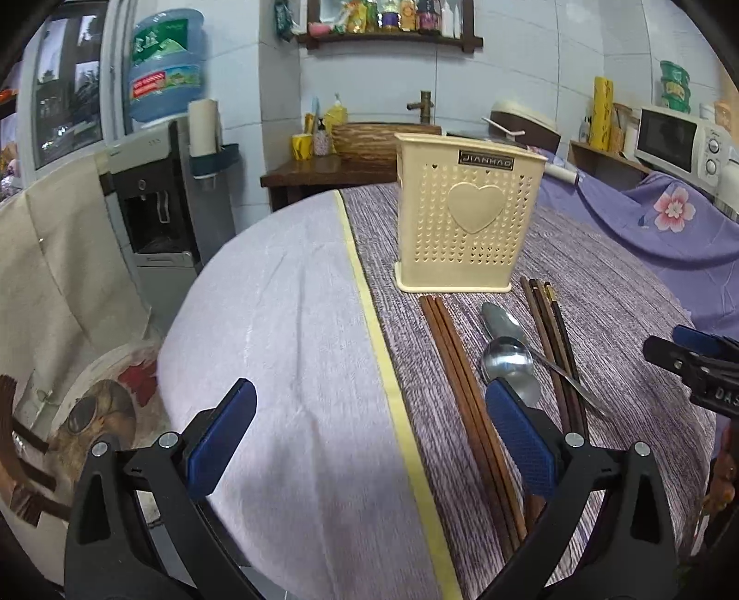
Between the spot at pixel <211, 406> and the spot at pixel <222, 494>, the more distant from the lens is the spot at pixel <211, 406>.
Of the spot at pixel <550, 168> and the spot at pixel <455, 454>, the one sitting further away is the spot at pixel <550, 168>.
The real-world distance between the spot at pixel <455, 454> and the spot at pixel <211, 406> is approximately 0.179 meters.
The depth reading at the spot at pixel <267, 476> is 0.144 meters.
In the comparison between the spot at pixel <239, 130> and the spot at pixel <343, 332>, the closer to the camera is the spot at pixel <343, 332>.
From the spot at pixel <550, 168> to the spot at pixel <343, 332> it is 0.841 meters.
